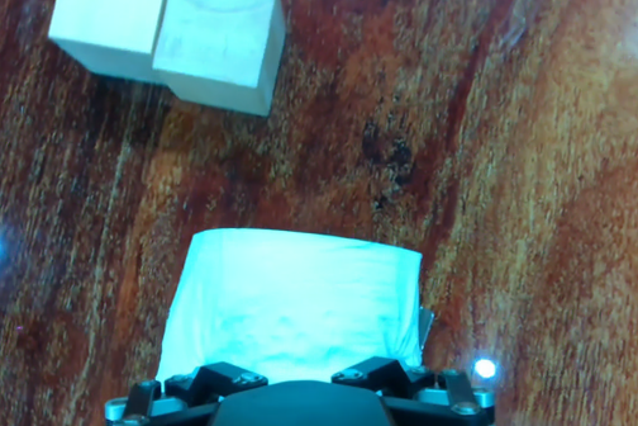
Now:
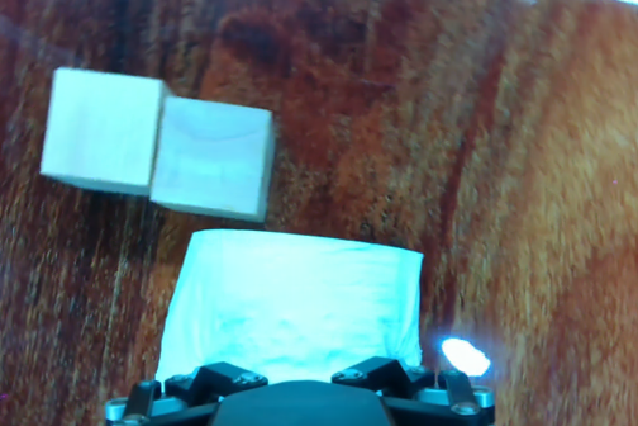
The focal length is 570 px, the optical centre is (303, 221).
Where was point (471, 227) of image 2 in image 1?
[478, 132]
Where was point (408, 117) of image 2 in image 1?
[422, 19]
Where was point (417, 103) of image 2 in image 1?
[432, 5]
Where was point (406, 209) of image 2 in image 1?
[413, 111]
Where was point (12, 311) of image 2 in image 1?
[15, 187]
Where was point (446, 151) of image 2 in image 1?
[458, 55]
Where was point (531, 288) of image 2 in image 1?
[535, 197]
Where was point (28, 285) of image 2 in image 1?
[33, 164]
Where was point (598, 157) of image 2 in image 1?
[614, 69]
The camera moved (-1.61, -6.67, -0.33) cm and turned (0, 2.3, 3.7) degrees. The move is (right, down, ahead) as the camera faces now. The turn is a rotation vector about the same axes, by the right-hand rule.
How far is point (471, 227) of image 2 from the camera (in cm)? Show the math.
Match in image 1: (478, 132)
Lens distortion: small
With the camera's turn undone = (478, 132) rotated by (0, -2.3, -3.7) degrees = (447, 123)
Parallax in y = 123 - 227 = -104 px
Pixels from centre = 123 - 221 = -98 px
Depth = (focal length × move down - pixels from centre × move ahead) / parallax = (570 × (-6.67) - (-98) × (-0.33)) / (-104) = (-3801.9 - 32.34) / (-104) = -3834.24 / (-104) = 36.9 cm
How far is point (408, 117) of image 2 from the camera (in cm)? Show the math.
Match in image 1: (422, 19)
Lens distortion: small
With the camera's turn undone = (422, 19) rotated by (0, -2.3, -3.7) degrees = (385, 14)
Parallax in y = 14 - 117 = -103 px
Pixels from centre = 14 - 221 = -207 px
Depth = (focal length × move down - pixels from centre × move ahead) / parallax = (570 × (-6.67) - (-207) × (-0.33)) / (-103) = (-3801.9 - 68.31) / (-103) = -3870.21 / (-103) = 37.6 cm
